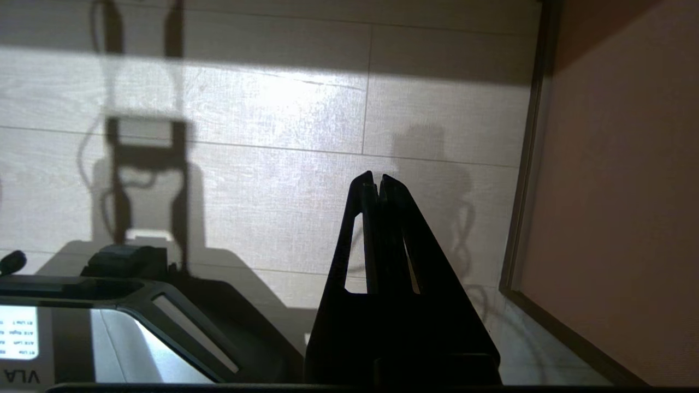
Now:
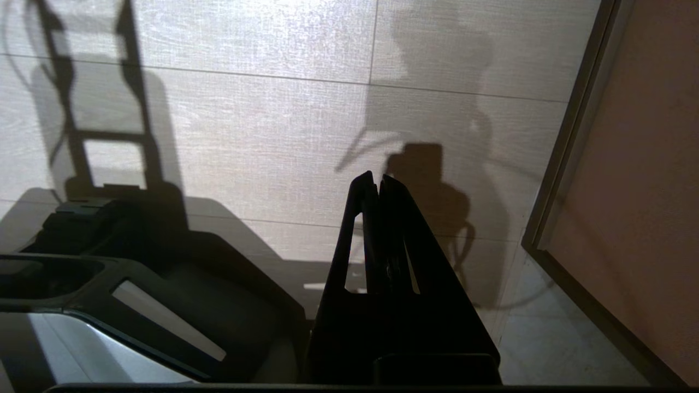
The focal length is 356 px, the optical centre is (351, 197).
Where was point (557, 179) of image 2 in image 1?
[519, 227]
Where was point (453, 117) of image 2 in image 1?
[429, 179]
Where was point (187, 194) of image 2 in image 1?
[207, 245]
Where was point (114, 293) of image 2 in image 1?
[154, 302]
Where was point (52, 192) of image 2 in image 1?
[90, 244]
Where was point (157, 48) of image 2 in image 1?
[198, 127]
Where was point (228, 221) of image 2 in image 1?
[240, 271]
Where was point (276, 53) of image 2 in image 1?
[289, 131]
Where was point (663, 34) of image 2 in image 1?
[569, 113]
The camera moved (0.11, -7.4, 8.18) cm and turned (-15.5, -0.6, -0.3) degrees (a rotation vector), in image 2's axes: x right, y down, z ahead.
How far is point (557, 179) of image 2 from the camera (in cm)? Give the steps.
Same point in image 1: (519, 227)
Lens distortion: small
With the camera's turn undone = (519, 227) rotated by (15.5, 0.6, 0.3) degrees = (526, 131)
Parallax in y = 131 - 179 = -48 px
Pixels from centre = 131 - 197 = -66 px
Depth = (focal length * move down - pixels from centre * move ahead) / parallax = (356 * (-7.4) - (-66) * 8.18) / (-48) = (-2634.4 - (-539.88)) / (-48) = -2094.52 / (-48) = 43.6 cm
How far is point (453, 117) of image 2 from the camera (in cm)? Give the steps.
Same point in image 1: (429, 179)
Lens distortion: small
With the camera's turn undone = (429, 179) rotated by (15.5, 0.6, 0.3) degrees = (437, 79)
Parallax in y = 79 - 117 = -38 px
Pixels from centre = 79 - 197 = -118 px
Depth = (focal length * move down - pixels from centre * move ahead) / parallax = (356 * (-7.4) - (-118) * 8.18) / (-38) = (-2634.4 - (-965.24)) / (-38) = -1669.16 / (-38) = 43.9 cm
